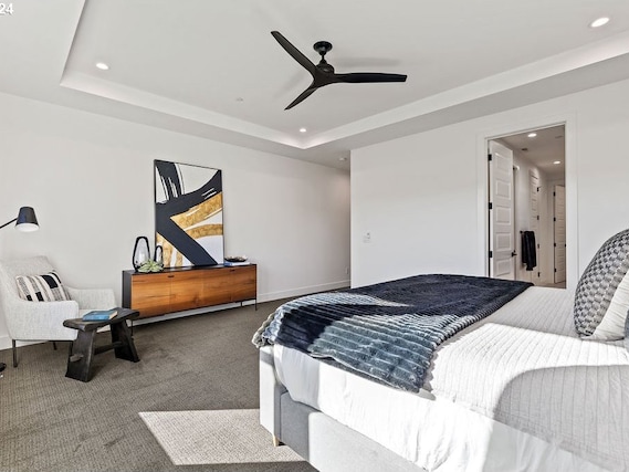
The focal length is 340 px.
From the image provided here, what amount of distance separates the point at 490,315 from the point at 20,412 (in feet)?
9.47

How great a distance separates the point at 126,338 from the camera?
3013 mm

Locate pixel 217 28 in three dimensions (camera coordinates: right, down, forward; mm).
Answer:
(-760, -1627, 2643)

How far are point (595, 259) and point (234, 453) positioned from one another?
206 cm

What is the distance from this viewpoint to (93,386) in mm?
2519

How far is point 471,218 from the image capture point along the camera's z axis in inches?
167

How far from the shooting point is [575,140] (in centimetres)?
350

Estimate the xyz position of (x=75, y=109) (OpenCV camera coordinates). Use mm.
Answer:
(-2735, -1445, 3878)

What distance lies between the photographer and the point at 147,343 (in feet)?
11.6

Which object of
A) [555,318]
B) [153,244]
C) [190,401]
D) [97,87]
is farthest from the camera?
[153,244]

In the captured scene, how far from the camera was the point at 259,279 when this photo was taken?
18.4ft

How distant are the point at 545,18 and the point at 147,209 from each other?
4560 mm

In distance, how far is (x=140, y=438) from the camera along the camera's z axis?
1.87 m

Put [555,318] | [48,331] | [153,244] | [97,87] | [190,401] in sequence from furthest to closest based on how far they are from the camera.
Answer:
[153,244] > [97,87] > [48,331] > [190,401] > [555,318]

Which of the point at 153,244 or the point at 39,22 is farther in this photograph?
the point at 153,244

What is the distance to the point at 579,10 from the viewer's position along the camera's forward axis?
2451 millimetres

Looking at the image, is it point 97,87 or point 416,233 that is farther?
point 416,233

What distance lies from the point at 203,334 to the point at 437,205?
338 centimetres

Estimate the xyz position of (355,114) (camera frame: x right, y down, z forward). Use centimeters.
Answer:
(54, -161, 447)

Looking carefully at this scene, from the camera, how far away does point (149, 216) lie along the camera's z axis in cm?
446

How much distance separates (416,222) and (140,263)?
3677 millimetres

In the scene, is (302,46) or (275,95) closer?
(302,46)

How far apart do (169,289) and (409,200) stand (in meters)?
3.43
